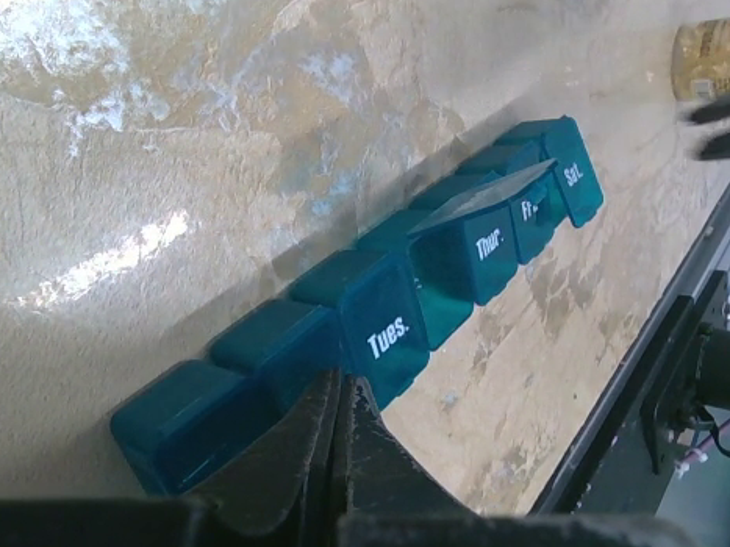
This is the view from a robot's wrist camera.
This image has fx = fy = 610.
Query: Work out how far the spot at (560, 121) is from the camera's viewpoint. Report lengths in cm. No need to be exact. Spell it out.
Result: twenty-three centimetres
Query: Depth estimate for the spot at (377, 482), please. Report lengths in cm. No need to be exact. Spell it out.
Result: eight centimetres
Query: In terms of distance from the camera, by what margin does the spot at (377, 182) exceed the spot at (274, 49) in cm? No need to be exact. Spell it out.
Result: four centimetres
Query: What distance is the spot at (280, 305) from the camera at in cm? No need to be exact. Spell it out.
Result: sixteen centimetres
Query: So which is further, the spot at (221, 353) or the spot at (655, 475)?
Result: the spot at (655, 475)
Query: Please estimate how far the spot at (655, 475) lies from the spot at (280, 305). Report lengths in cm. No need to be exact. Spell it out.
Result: forty-one centimetres
